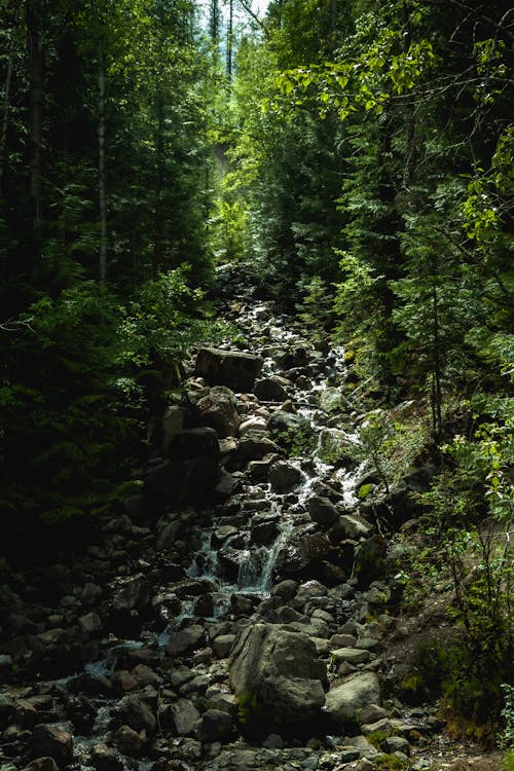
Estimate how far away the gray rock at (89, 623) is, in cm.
702.3
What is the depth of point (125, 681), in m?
5.914
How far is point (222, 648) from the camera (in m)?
6.473
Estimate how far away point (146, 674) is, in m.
6.031
